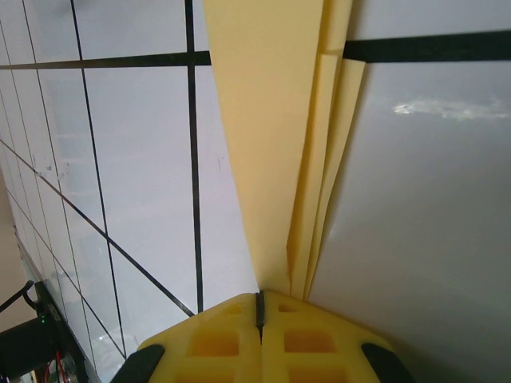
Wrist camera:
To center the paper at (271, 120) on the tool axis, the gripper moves 0.2 cm right and 5.5 cm up.
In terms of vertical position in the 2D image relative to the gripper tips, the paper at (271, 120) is further up.
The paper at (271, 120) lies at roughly 7.2 cm from the camera.
